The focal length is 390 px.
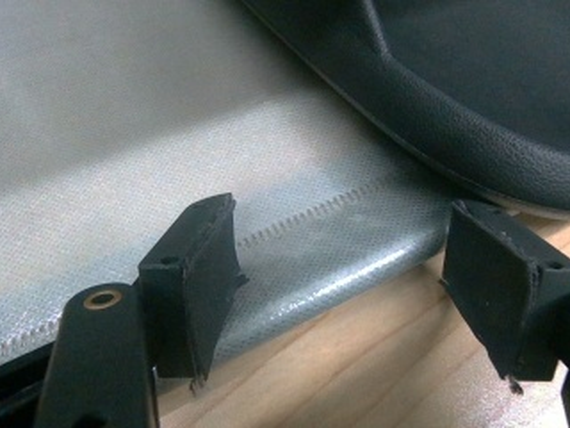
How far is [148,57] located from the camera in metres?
0.154

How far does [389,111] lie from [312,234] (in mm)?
39

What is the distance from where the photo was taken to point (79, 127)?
13.7 cm

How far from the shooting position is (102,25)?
6.55 inches

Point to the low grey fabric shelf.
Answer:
[107, 134]

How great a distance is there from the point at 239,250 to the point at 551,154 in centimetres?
8.0

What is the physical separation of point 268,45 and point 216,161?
0.060m

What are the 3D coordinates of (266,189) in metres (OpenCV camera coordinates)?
(-0.005, -0.007, 0.118)

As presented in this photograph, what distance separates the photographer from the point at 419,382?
3.69 inches

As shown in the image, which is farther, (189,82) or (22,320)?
(189,82)

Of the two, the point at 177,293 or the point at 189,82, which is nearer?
the point at 177,293

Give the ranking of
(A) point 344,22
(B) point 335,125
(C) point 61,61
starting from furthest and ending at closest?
(C) point 61,61
(B) point 335,125
(A) point 344,22

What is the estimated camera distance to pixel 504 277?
6.8cm

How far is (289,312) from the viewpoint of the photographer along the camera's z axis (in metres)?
0.098

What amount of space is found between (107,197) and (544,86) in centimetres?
12.6

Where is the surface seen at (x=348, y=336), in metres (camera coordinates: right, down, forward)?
(0.017, 0.032, 0.101)

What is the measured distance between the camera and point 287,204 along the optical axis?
0.377 ft

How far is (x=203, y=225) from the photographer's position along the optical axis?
0.080 m
